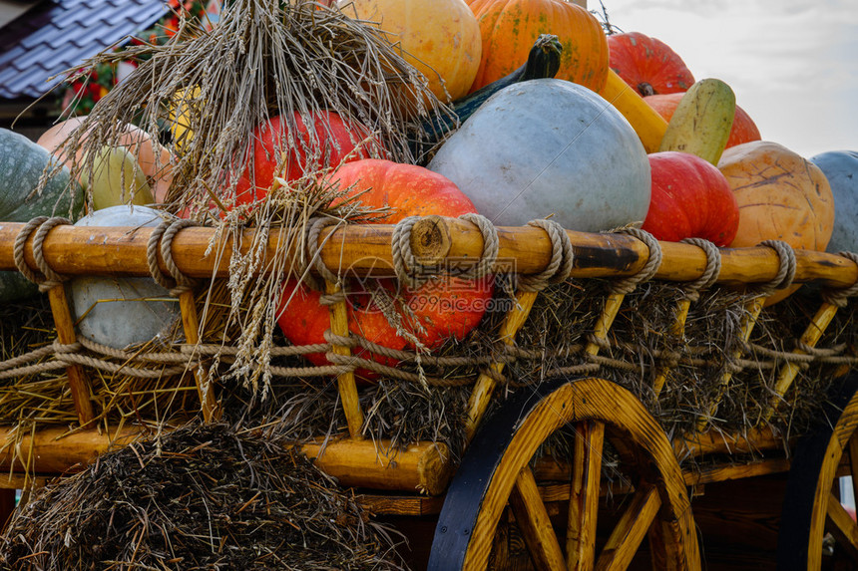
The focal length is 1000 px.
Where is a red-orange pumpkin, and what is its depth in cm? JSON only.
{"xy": [422, 302], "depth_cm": 124.5}
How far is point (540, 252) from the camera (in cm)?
121.8
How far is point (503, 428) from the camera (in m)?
1.219
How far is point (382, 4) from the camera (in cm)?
177.5
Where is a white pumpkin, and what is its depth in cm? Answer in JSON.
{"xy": [549, 158], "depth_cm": 144.7}
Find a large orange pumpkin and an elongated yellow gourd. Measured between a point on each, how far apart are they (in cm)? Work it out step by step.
Large orange pumpkin: pixel (778, 198), depth ≈ 179.0 cm
Elongated yellow gourd: pixel (702, 121), depth ≈ 193.2 cm
Difference in the image plane ≈ 19.0 cm
Depth difference = 193.2 − 179.0 = 14.2 cm
Total distance = √(difference in the image plane² + depth difference²) = √(19.0² + 14.2²) = 23.7 cm
